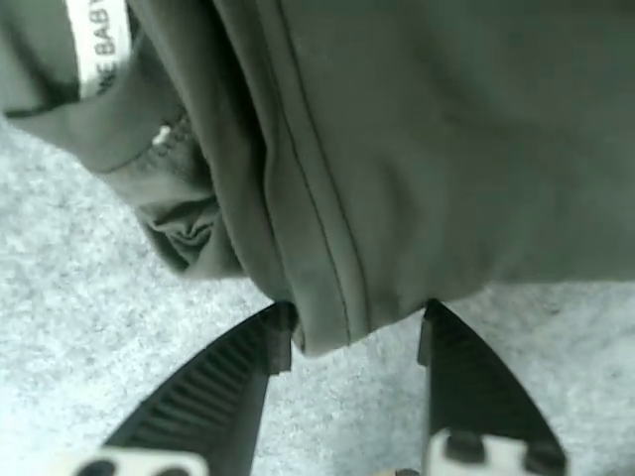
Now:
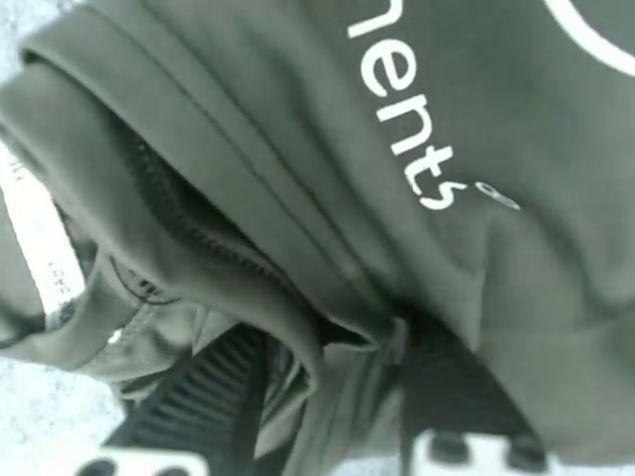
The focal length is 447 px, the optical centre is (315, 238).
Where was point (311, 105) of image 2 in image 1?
out of view
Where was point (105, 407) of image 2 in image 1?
[128, 256]
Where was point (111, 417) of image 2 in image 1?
[134, 270]
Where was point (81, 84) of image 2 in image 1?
out of view
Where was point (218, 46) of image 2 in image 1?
out of view
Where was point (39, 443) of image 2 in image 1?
[47, 299]
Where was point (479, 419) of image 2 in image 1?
on the gripper
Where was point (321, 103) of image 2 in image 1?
out of view
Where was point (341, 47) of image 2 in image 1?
out of view
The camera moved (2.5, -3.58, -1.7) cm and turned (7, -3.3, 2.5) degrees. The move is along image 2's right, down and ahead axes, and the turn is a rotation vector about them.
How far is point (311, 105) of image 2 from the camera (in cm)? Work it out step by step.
Same point in image 1: out of view, so can't triangulate
Estimated depth: about 9.8 cm
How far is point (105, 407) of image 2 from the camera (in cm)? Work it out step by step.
Same point in image 1: (128, 256)
Lens distortion: small
With the camera's turn undone = (128, 256) rotated by (-7, 3.3, -2.5) degrees = (157, 318)
Disparity in y = 318 - 407 = -89 px
Pixels from centre = 318 - 238 = 80 px
Depth = (focal length * move down - pixels from centre * move ahead) / disparity = (447 * (-3.58) - 80 * (-1.7)) / (-89) = (-1600.26 - (-136)) / (-89) = -1464.26 / (-89) = 16.5 cm
